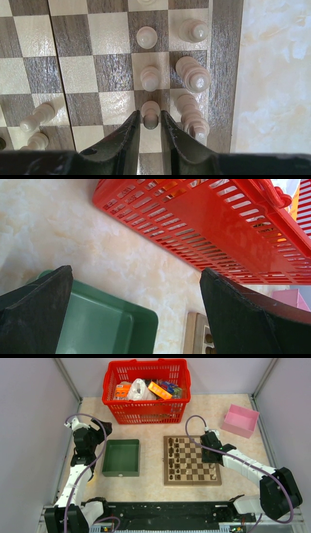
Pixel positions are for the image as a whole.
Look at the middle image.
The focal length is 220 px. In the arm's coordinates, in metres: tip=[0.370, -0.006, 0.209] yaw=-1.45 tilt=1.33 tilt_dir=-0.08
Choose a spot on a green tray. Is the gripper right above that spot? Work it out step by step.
Green tray: at (142, 317)
Where the gripper would land: (44, 302)
Offset right in the picture ≈ 0.141 m
Offset up in the picture ≈ -0.013 m
Picture right, in the arm's axes = (cos(yaw), sin(yaw)) = (cos(-1.45), sin(-1.45)) = (0.121, -0.993)
Picture up, in the arm's axes = (-sin(yaw), cos(yaw)) = (0.993, 0.121)
Move = offset right × picture right + offset up × picture up = 0.141 × (0.121, -0.993) + (-0.013) × (0.993, 0.121) = (0.004, -0.142) m
Goal = tip + move = (0.370, -0.006) + (0.004, -0.142) = (0.374, -0.148) m
Length of the move = √(0.004² + (-0.142)²) = 0.142 m
Lined up (within 0.02 m)? 0.142 ≥ 0.02, so no
